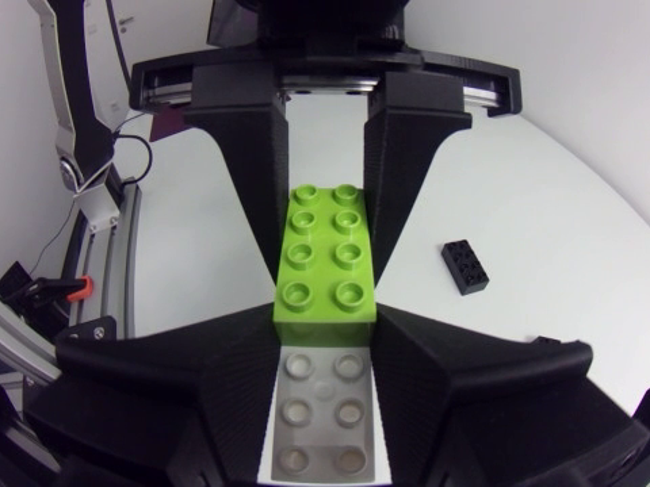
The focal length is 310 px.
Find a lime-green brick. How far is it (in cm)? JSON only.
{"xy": [324, 317], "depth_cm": 9.3}
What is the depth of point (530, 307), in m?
0.294
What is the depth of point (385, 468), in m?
0.196
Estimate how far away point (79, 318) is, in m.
0.252
